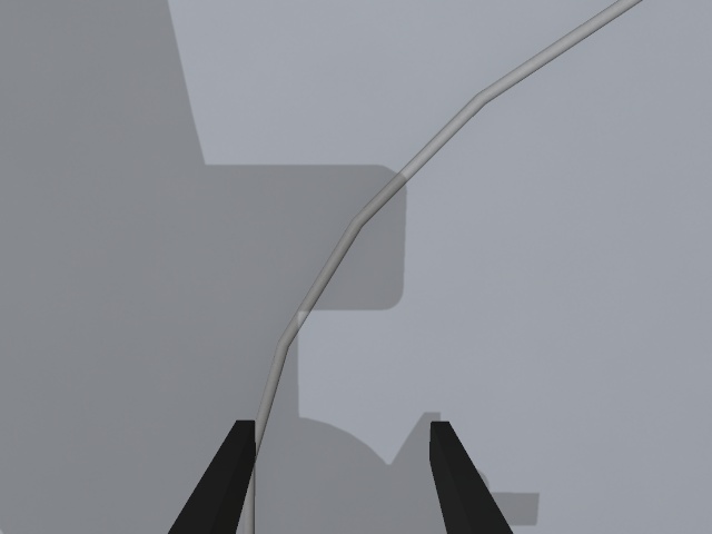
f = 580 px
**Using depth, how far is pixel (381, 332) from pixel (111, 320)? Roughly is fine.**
70 millimeters

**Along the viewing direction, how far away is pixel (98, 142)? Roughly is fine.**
142 millimeters

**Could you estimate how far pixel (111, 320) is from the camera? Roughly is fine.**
151 millimeters

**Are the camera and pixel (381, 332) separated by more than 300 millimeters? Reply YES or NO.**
NO

